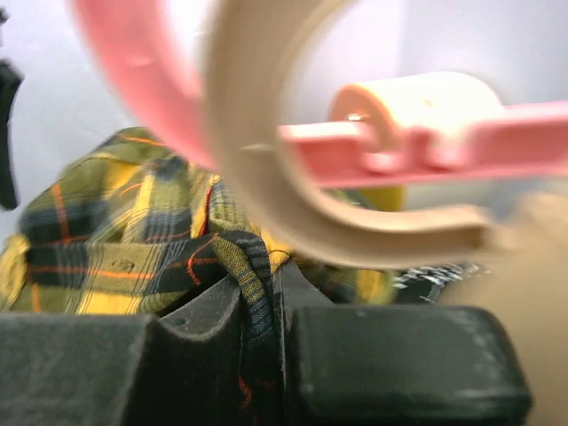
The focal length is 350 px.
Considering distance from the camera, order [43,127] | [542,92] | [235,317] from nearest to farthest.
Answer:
1. [235,317]
2. [542,92]
3. [43,127]

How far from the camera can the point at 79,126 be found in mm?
541

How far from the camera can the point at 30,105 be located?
506 mm

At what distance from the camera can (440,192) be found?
478 millimetres

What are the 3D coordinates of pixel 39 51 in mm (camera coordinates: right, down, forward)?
(-338, -226, 475)

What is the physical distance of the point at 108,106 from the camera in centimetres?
53.8

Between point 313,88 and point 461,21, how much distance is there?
245mm

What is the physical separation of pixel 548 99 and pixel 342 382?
0.52 m

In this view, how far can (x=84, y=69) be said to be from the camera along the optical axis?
503 mm

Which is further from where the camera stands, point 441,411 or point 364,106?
point 364,106

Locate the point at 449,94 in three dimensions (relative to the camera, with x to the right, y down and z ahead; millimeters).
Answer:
(224, -166, 471)

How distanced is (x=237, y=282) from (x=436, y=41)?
1.980ft

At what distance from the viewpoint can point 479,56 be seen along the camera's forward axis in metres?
0.49

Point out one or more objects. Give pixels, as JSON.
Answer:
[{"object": "cloth", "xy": [116, 240]}]

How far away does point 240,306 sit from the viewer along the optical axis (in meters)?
0.09

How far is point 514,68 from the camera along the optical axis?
0.45 metres

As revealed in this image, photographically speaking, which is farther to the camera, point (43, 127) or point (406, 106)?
point (43, 127)

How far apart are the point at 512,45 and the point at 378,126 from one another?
0.649ft
